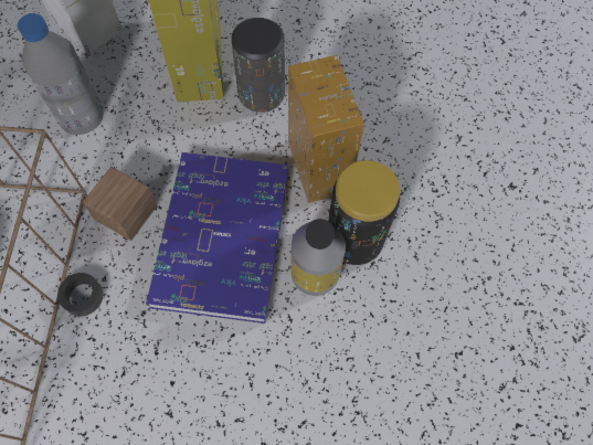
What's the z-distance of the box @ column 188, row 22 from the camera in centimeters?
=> 72.9 cm
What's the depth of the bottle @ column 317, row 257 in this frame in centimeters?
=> 66.9 cm
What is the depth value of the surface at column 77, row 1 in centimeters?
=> 82.3 cm
